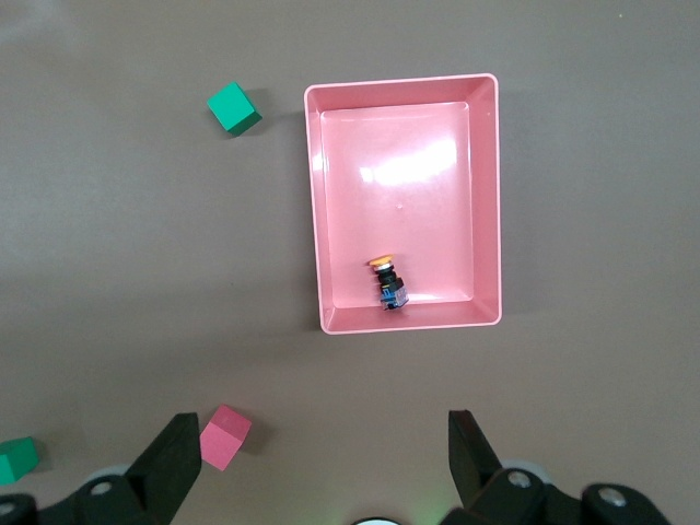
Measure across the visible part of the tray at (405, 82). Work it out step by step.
Actual size: about 32.4 cm
Edges: (400, 80), (416, 328)
Size in pixels = sqrt((416 - 400)^2 + (328 - 80)^2) = 249 px
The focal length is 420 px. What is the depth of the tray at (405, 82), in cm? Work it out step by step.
Distance from the camera = focal length * actual size / size in pixels = 420 * 32.4 / 249 = 54.7 cm
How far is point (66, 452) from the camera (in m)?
0.71
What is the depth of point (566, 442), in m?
0.69
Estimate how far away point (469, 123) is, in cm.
61.7
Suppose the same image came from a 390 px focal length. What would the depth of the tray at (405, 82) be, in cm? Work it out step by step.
Distance from the camera = focal length * actual size / size in pixels = 390 * 32.4 / 249 = 50.7 cm
